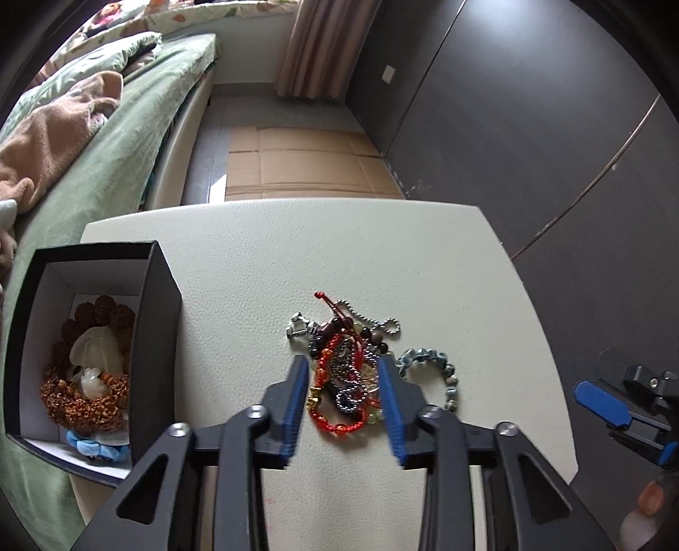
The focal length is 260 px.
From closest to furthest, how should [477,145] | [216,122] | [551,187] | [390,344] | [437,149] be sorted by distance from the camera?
[390,344]
[551,187]
[477,145]
[437,149]
[216,122]

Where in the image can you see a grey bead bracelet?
(441, 373)

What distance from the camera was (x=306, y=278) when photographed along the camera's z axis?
0.605 ft

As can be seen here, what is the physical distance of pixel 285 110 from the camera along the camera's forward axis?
1129 mm

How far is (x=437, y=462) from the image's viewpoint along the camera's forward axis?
0.182 feet

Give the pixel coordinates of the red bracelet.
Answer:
(335, 407)

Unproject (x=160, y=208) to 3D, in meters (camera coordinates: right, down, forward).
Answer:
(-0.356, -0.171, 0.404)

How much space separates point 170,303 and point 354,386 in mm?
119

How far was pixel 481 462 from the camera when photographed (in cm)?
6.2

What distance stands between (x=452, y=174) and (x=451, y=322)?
2.384ft

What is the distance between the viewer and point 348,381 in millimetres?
152

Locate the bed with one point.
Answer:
(105, 161)

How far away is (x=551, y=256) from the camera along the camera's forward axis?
18.45 inches

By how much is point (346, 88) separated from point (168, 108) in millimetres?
1303

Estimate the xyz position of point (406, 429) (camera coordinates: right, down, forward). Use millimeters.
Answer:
(20, 42, 72)

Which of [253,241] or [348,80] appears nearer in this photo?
[253,241]

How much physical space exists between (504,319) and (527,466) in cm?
20.1

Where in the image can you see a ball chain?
(374, 322)

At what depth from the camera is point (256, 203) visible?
0.205 m

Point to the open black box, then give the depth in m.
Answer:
(156, 339), 0.104 m

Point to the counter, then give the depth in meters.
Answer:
(425, 263), 0.222 meters

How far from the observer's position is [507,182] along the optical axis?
1.800 feet

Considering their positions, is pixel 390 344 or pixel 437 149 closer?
pixel 390 344
